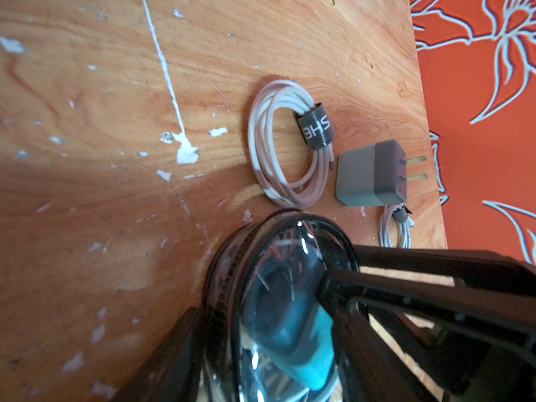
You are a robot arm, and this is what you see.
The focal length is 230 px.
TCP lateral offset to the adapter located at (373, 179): Right: 7.7 centimetres.
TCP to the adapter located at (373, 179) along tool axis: 9.1 centimetres.
